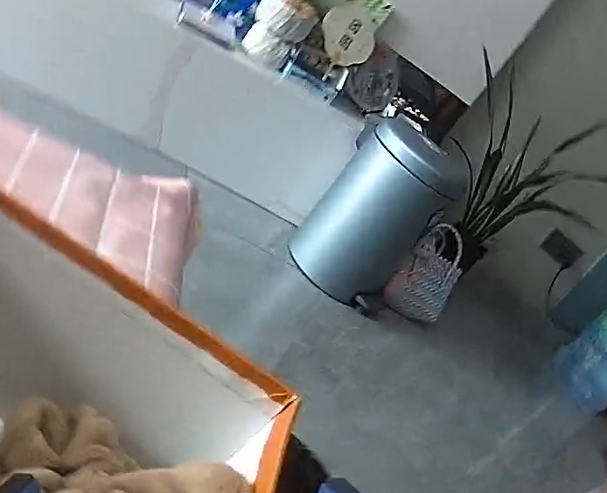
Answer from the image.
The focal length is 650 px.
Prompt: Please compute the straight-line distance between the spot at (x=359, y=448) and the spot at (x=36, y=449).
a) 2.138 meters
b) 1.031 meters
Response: b

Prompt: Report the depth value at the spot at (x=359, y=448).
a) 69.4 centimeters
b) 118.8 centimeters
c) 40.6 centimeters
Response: b

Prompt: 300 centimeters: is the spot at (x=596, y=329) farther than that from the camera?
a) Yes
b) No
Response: b

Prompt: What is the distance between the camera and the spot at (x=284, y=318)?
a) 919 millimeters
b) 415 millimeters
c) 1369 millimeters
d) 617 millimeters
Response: c

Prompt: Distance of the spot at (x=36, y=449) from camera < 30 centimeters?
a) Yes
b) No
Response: a

